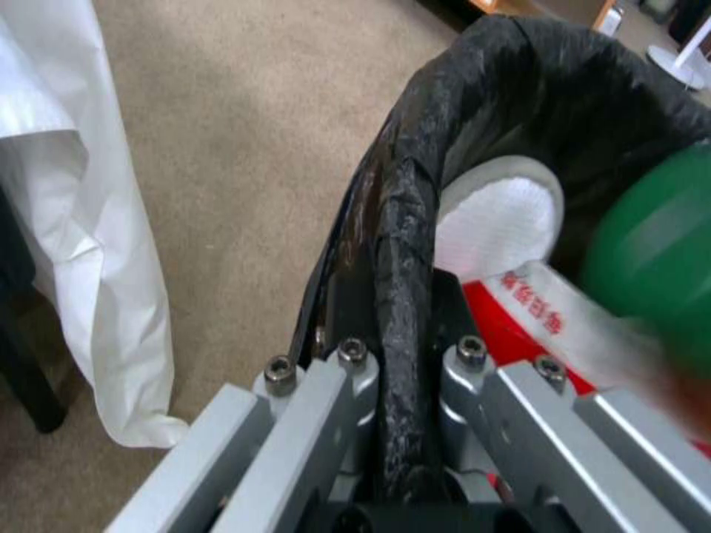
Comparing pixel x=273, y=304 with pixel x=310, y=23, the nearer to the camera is pixel x=273, y=304.
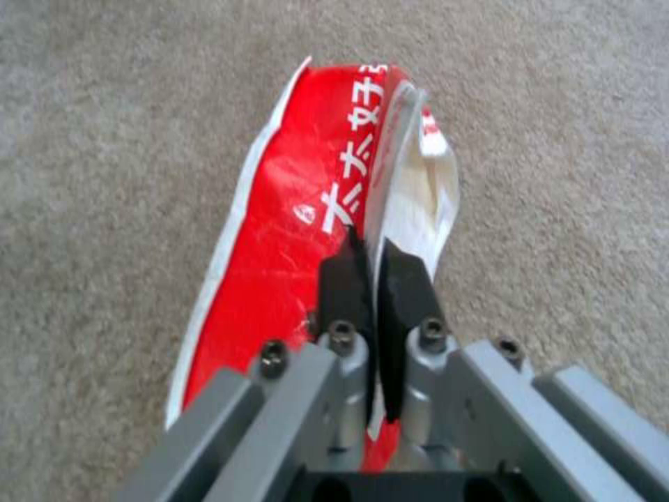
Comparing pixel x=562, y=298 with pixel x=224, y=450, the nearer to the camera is pixel x=224, y=450.
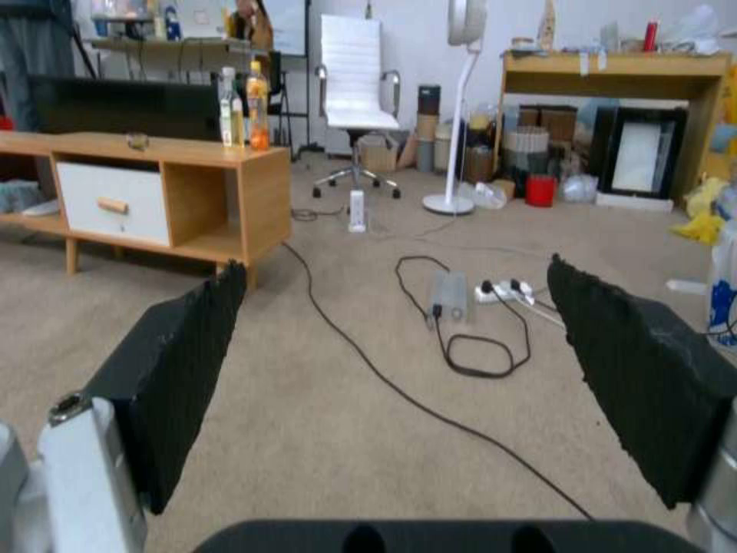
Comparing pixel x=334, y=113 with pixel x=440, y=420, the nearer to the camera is pixel x=440, y=420.
